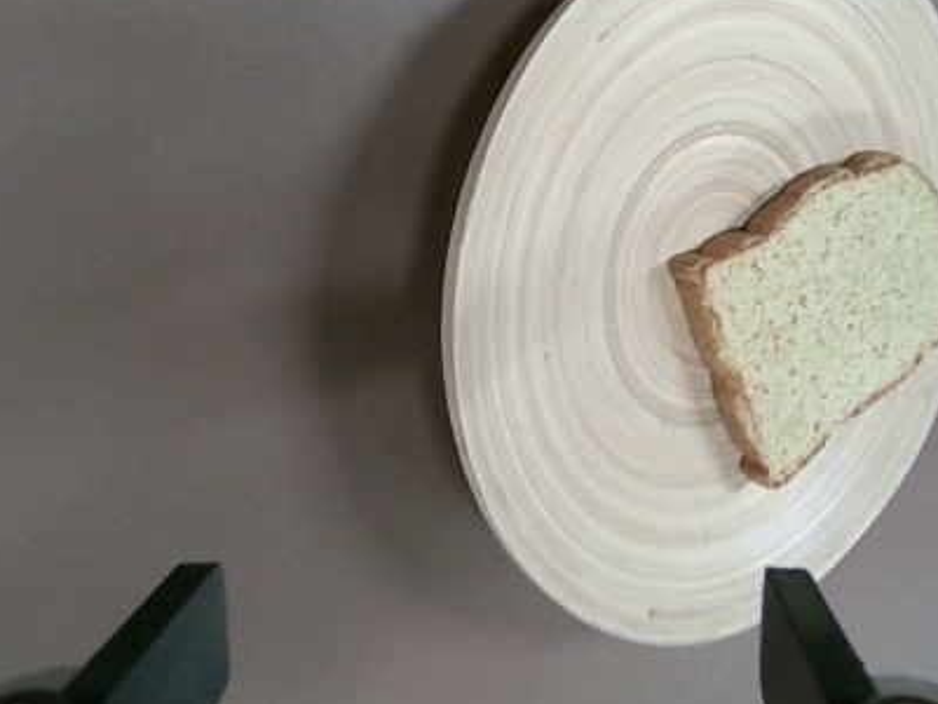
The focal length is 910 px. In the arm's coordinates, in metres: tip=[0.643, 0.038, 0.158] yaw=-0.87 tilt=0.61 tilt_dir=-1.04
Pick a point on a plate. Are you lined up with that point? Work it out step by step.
Plate: pixel (756, 43)
Where the gripper would land if lowered vertically: (236, 398)
Gap right in the picture ≈ 0.216 m
Gap up in the picture ≈ 0.115 m
Picture right, in the arm's axes = (cos(yaw), sin(yaw)) = (cos(-0.87), sin(-0.87)) = (0.645, -0.764)
Picture up, in the arm's axes = (-sin(yaw), cos(yaw)) = (0.764, 0.645)
Move = gap right * picture right + gap up * picture up = 0.216 * (0.645, -0.764) + 0.115 * (0.764, 0.645) = (0.227, -0.091) m
Goal = tip + move = (0.643, 0.038) + (0.227, -0.091) = (0.870, -0.053) m
Length of the move = sqrt(0.227^2 + (-0.091)^2) = 0.245 m
Lined up (within 0.02 m)? 0.245 >= 0.02, so no
